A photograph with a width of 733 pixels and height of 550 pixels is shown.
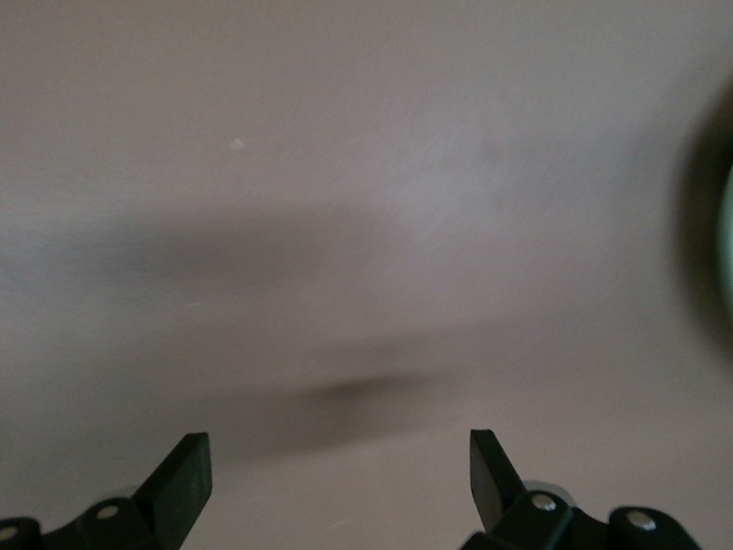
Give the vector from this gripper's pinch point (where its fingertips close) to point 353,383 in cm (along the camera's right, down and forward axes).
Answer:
(0.3, -0.9, 4.9)

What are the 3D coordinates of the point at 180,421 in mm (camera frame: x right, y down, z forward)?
(-89, 68, 209)

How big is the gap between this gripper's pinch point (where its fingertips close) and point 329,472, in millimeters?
66

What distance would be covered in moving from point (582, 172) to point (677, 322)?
0.09 meters

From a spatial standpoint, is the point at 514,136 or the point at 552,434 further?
the point at 552,434

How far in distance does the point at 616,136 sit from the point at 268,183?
0.16 metres

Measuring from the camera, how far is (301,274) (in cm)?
20.4

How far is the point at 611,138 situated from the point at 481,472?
6.54 inches

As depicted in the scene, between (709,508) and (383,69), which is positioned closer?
(383,69)

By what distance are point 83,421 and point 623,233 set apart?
0.27 m

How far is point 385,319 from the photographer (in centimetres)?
21.0

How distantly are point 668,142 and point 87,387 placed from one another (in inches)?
11.67

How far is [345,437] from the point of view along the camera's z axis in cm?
21.6

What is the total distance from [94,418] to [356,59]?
203 millimetres

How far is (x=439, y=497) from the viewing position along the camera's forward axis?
0.23 m

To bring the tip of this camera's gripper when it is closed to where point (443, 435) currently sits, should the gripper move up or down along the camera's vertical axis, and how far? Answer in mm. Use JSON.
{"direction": "down", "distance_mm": 20}

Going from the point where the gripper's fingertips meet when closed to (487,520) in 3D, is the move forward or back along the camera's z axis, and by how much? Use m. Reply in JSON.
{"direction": "back", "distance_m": 0.038}

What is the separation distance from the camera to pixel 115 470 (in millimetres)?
209

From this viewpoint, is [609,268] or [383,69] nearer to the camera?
[383,69]

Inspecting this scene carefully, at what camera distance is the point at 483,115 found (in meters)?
0.20

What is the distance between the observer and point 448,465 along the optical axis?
8.78 inches

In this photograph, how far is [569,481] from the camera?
230 millimetres

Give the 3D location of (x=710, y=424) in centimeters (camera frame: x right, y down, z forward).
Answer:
(18.0, 7.8, 23.2)

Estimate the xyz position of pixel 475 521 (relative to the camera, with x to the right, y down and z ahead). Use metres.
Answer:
(0.055, 0.127, 0.228)

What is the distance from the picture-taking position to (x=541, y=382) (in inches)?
8.70
